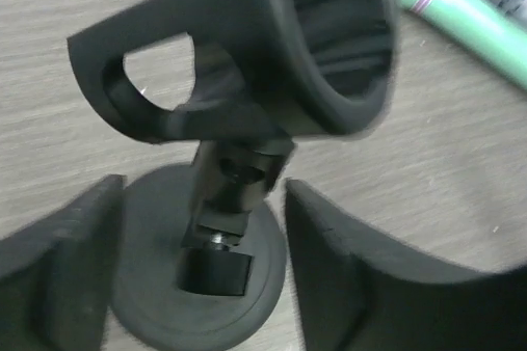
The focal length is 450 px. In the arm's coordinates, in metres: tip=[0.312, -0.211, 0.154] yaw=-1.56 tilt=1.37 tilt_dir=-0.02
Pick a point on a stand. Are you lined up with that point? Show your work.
Stand: pixel (292, 35)
Spot straight below the gripper: (180, 262)
Gap right in the picture ≈ 0.001 m
Gap up in the picture ≈ -0.018 m (as if seen from straight overhead; perspective puts the point's pixel above the landing spot)
Picture right, in the arm's axes = (cos(yaw), sin(yaw)) = (cos(-1.56), sin(-1.56)) = (0.011, -1.000)
Picture up, in the arm's axes = (-sin(yaw), cos(yaw)) = (1.000, 0.011)
Move = gap right * picture right + gap up * picture up = 0.001 * (0.011, -1.000) + (-0.018) * (1.000, 0.011) = (-0.018, -0.001) m
Target = tip + move = (0.312, -0.211) + (-0.018, -0.001) = (0.294, -0.212) m
Length of the move = sqrt((-0.018)^2 + (-0.001)^2) = 0.018 m
Lined up (within 0.02 m)? 0.018 < 0.02, so yes
